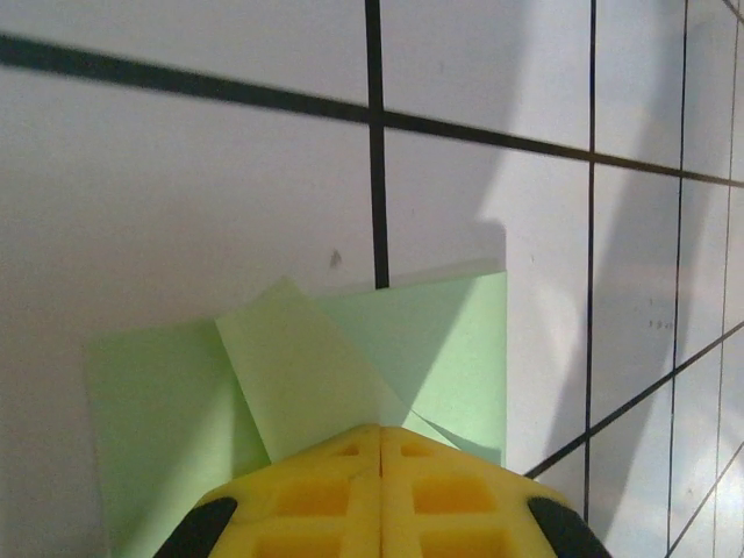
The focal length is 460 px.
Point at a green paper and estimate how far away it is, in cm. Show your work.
Position in the image: (177, 433)
Opposite edges: (96, 450), (255, 426)
Apparent span = sqrt((255 - 96)^2 + (450 - 426)^2) = 161 px
True span: about 2.4 cm
Depth = focal length * true span / apparent span = 460 * 2.4 / 161 = 6.9 cm
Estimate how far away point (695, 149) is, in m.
0.24
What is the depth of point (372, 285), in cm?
9.4
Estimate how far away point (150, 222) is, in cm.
6.6
